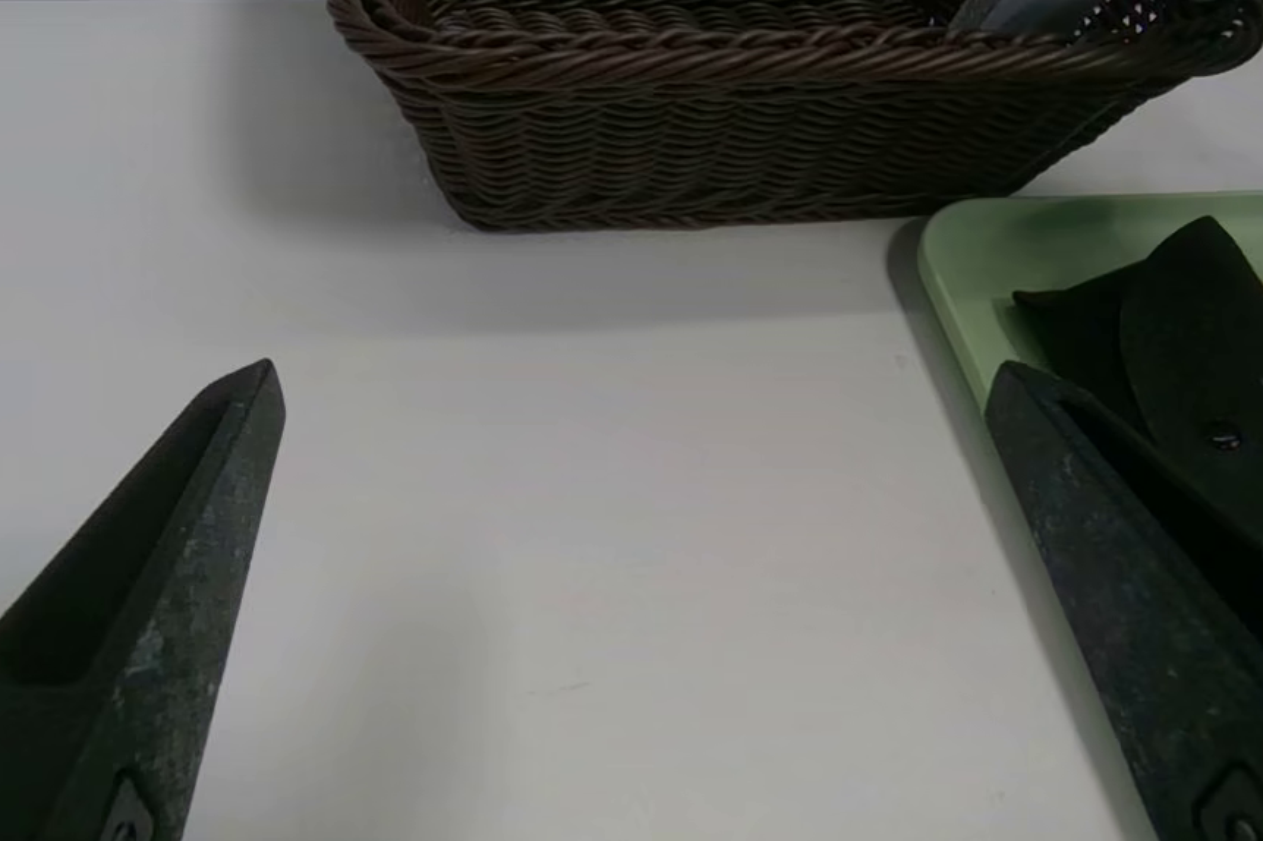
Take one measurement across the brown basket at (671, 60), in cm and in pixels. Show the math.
Physical size ≈ 26.3 cm
Edge pixels: (368, 61), (1241, 61)
Size in pixels = 1241 − 368 = 873 px
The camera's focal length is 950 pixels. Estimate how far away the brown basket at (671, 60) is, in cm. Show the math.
Distance = focal length × physical size ÷ size in pixels = 950 × 26.3 ÷ 873 = 28.6 cm
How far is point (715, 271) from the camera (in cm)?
35.3
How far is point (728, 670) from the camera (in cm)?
26.6
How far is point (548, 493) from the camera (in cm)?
29.6
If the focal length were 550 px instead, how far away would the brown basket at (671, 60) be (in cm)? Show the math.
Distance = focal length × physical size ÷ size in pixels = 550 × 26.3 ÷ 873 = 16.6 cm
